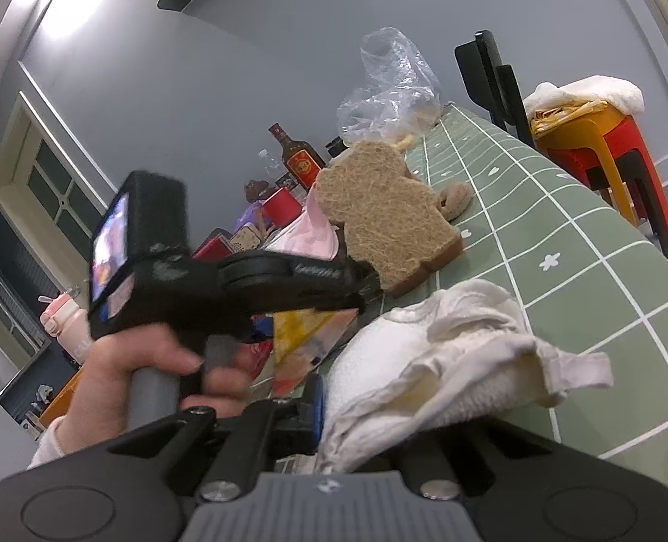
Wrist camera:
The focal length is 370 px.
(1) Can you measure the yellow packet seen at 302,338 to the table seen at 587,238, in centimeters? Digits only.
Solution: 20.0
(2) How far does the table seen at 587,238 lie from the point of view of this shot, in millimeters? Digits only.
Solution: 175
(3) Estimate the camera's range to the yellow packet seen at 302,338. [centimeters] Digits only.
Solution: 26.5
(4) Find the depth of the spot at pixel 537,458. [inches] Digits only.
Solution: 2.3
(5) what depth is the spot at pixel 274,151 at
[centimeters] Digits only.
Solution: 123.1
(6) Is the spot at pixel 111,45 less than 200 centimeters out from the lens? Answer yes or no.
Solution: Yes.
